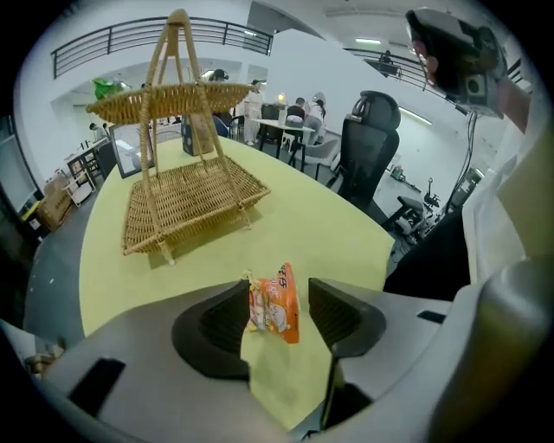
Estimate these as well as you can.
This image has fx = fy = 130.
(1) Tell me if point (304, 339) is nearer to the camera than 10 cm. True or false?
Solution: false
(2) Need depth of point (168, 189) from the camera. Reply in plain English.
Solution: Point (168, 189) sits about 25.6 cm away.
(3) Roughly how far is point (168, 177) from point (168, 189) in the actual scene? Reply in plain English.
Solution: They're about 3.3 cm apart.
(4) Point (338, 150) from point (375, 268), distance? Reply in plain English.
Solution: My estimate is 284.8 cm.
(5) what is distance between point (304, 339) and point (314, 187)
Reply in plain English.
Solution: It comes to 38.2 cm.
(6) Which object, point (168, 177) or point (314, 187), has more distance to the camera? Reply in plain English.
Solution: Point (314, 187).
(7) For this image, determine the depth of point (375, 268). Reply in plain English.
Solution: It's about 22.1 cm away.
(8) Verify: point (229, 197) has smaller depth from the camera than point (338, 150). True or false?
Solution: true
